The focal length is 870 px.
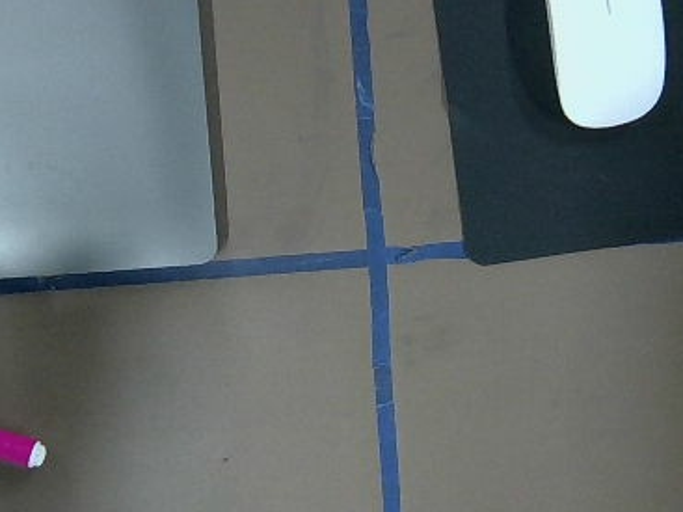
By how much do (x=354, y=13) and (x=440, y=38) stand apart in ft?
0.158

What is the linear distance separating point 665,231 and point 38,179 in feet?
1.141

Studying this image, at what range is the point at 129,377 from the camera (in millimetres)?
484

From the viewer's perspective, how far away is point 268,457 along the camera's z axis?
1.614ft

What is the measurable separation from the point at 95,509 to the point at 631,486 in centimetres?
31.0

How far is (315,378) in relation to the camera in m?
0.490

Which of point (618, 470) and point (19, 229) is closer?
point (19, 229)

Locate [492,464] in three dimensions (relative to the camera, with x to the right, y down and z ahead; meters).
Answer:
(0.086, 0.120, 0.500)

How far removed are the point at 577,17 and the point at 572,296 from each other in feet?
0.495

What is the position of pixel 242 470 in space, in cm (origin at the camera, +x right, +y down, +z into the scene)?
(-5.7, 12.3, 49.2)

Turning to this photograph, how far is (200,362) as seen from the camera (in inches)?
19.10

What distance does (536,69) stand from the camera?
481 millimetres

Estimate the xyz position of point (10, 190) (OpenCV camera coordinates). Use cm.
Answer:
(-18.1, -3.6, 46.6)

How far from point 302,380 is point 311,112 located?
0.150 meters

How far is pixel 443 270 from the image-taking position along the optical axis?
489 millimetres

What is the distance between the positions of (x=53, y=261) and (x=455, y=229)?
0.223 meters

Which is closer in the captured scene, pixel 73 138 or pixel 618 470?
pixel 73 138

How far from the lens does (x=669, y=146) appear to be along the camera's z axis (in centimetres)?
48.8

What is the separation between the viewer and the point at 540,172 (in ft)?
1.593

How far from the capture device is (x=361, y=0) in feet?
1.553

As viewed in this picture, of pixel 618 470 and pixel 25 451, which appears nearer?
pixel 25 451
